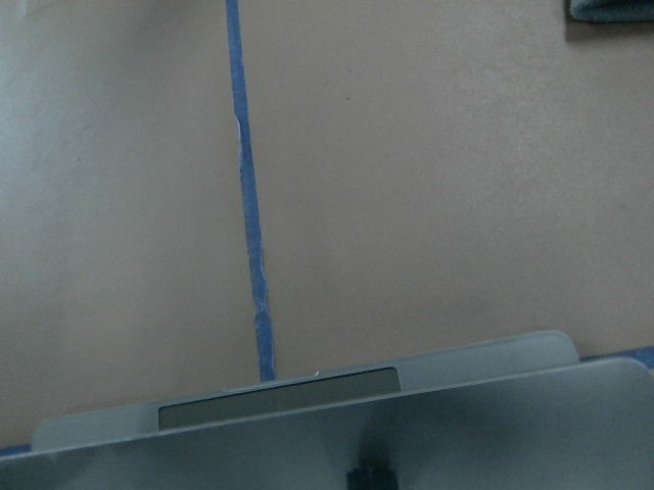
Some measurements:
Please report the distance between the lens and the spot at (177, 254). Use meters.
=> The estimated depth of the spot at (177, 254) from the camera is 0.309 m.
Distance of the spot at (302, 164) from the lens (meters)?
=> The spot at (302, 164) appears at a camera distance of 0.305 m.
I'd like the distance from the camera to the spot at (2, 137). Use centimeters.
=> From the viewpoint of this photo, the spot at (2, 137) is 38.7 cm away.
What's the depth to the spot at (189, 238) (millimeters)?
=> From where the picture was taken, the spot at (189, 238) is about 310 mm away.
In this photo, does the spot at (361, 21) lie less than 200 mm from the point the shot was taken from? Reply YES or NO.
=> NO
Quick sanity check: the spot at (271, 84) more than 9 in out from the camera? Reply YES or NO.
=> YES
